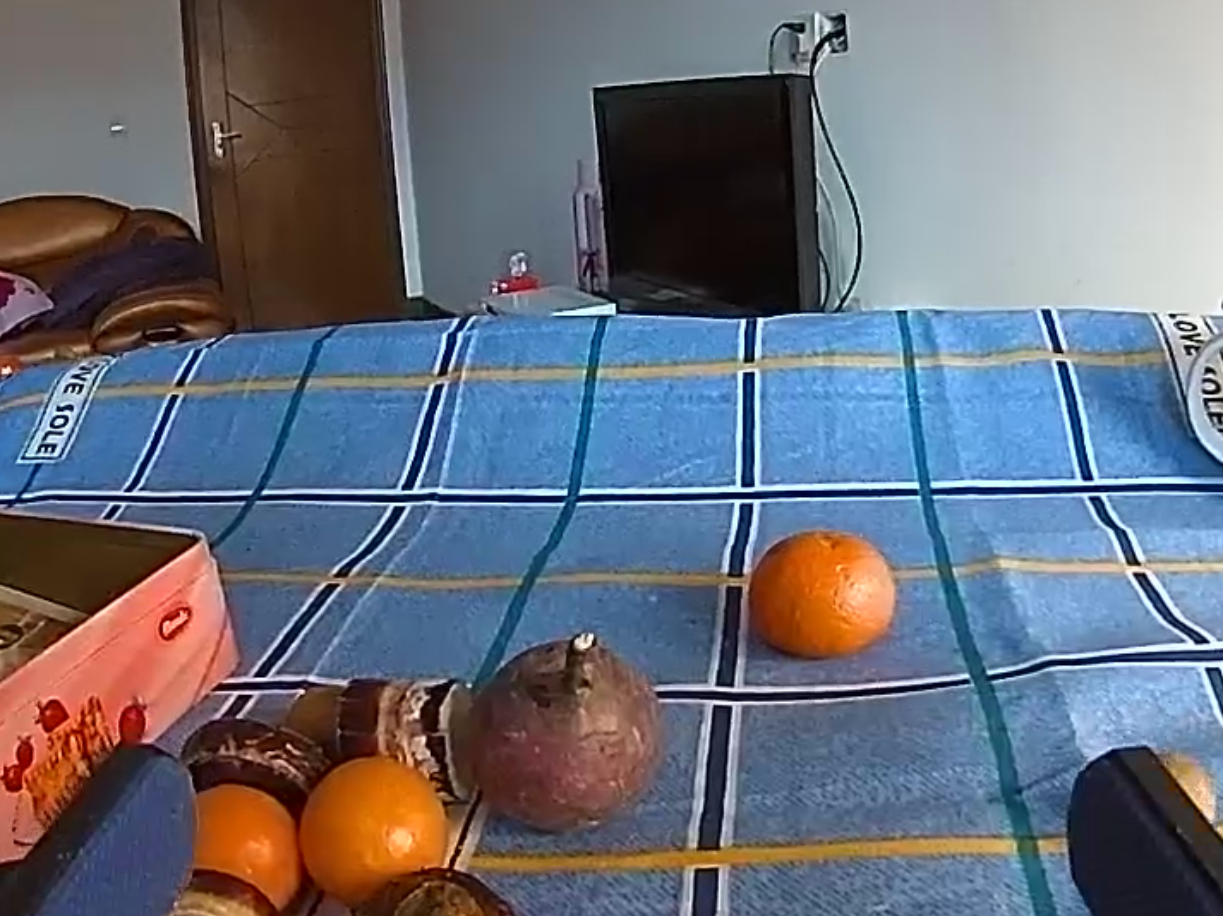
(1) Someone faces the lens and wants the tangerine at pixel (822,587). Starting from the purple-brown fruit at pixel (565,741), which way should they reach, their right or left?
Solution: left
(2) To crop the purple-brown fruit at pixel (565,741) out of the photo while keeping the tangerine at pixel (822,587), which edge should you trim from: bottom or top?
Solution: bottom
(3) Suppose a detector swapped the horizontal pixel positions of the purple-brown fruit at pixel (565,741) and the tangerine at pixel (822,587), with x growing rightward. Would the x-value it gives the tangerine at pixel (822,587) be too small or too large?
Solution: too small
